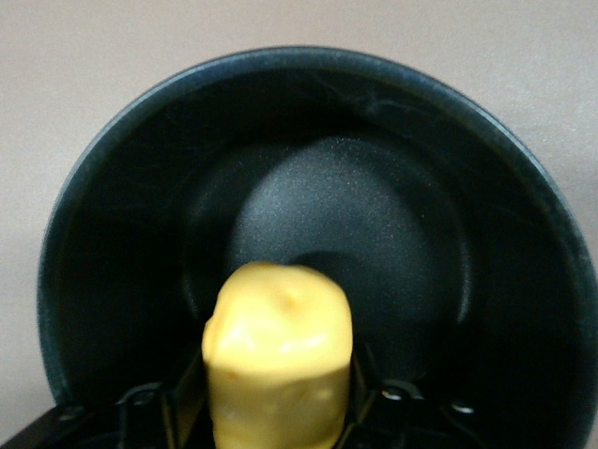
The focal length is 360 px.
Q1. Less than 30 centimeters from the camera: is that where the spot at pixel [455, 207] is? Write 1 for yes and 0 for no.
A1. 1

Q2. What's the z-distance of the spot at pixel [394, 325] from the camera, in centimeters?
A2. I'd estimate 18.4 centimeters.

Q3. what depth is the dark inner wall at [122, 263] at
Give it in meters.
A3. 0.151 meters from the camera.

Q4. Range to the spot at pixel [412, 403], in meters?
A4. I'd say 0.109 meters.

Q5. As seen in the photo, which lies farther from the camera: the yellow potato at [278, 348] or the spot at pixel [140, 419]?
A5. The yellow potato at [278, 348], I'd say.

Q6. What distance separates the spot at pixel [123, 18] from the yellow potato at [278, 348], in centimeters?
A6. Just about 19.1 centimeters.

